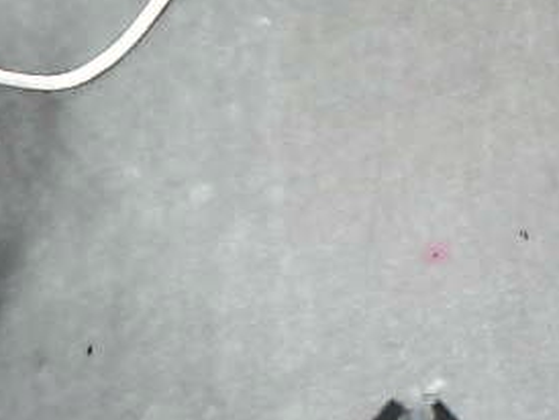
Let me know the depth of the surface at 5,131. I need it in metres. Depth: 0.52 metres.
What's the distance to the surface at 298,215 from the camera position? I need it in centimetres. I'd say 40 centimetres.
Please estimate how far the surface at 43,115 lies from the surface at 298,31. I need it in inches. That's roughly 6 inches.
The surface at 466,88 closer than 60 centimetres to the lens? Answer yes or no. Yes
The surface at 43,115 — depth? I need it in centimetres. Close to 51 centimetres.
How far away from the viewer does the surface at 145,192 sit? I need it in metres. It's about 0.45 metres away.
